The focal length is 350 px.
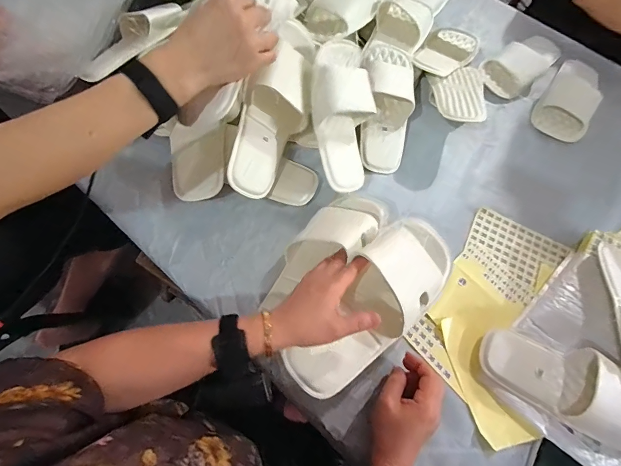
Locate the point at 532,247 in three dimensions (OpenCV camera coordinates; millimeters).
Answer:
(362, 23, 619)

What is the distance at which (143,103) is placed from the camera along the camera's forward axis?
349 millimetres

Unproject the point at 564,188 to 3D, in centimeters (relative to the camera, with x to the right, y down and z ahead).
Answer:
(45.3, -8.1, 67.8)

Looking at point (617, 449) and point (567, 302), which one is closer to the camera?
point (617, 449)

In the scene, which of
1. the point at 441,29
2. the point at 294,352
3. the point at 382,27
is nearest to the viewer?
the point at 294,352

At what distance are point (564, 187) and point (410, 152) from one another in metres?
0.28

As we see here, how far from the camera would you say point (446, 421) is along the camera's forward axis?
1.615ft

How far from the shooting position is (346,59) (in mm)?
560

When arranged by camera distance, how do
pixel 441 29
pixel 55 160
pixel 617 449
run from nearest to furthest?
1. pixel 55 160
2. pixel 617 449
3. pixel 441 29

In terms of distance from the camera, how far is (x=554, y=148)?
71.1 cm

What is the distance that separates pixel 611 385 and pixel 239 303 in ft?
1.59

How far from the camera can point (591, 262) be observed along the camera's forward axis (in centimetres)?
58.6

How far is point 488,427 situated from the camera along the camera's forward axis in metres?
0.49

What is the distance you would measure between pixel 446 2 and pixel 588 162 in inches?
18.36

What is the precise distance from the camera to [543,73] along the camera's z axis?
2.468ft

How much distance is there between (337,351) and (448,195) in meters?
0.35

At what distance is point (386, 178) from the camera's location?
2.082ft

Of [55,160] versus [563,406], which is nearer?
[55,160]

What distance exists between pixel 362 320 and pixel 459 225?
0.979 ft

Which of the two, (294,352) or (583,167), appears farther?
(583,167)

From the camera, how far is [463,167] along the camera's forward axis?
667 mm

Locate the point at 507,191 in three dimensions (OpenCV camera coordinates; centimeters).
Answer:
(34.6, -7.6, 65.9)

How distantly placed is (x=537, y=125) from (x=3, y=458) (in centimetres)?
88.4
